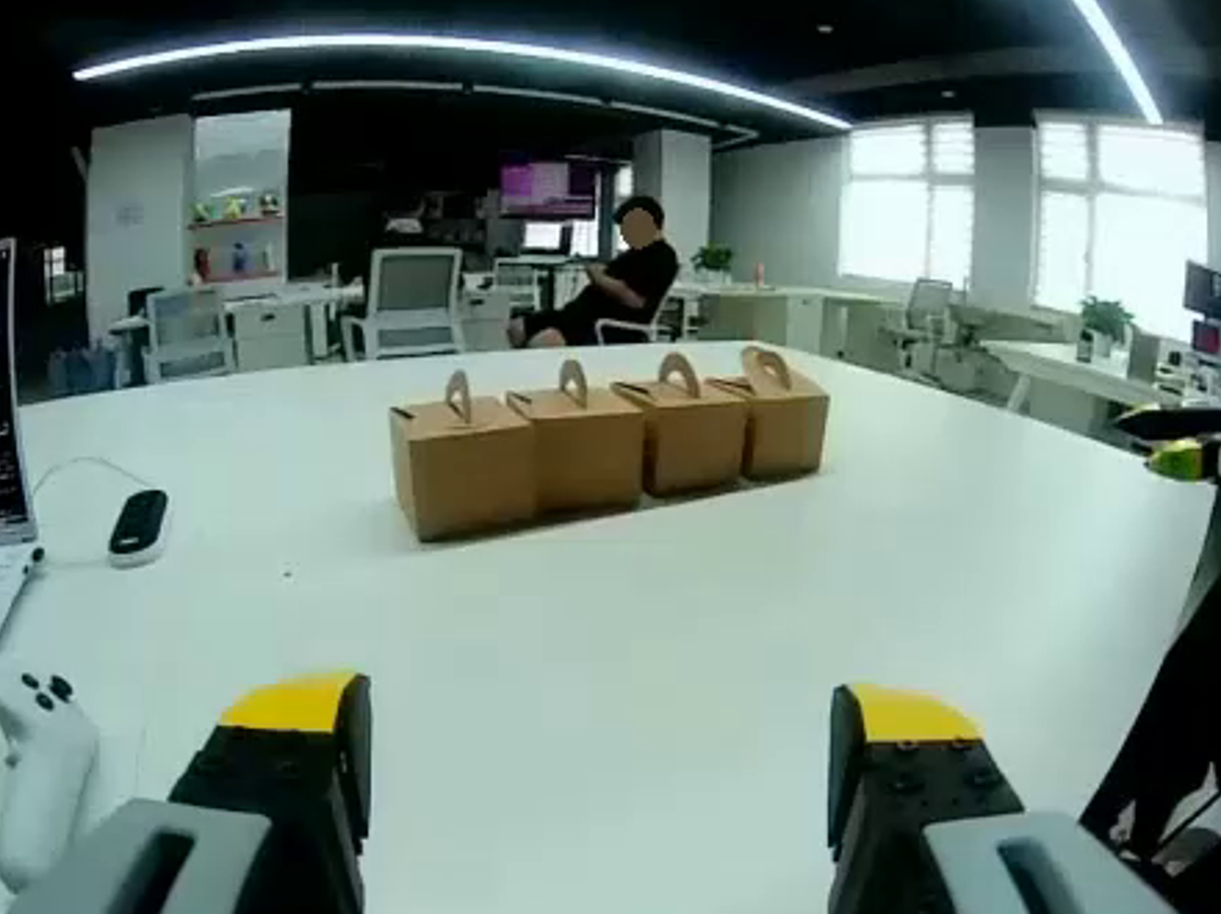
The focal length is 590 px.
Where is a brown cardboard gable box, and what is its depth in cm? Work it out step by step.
Position in the image: (588, 430)
Opposite edges: (537, 451), (643, 420)
Size in pixels = √((643 − 537)² + (451 − 420)²) = 110 px
Actual size ≈ 9.2 cm
Depth = focal length × actual size ÷ size in pixels = 590 × 9.2 ÷ 110 = 49.3 cm
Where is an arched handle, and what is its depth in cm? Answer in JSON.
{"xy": [674, 361], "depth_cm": 54.3}
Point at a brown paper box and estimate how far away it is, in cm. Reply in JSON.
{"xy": [693, 416], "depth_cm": 50.6}
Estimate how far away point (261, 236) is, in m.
3.34
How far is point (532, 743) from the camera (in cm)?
24.0
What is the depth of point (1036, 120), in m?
3.22
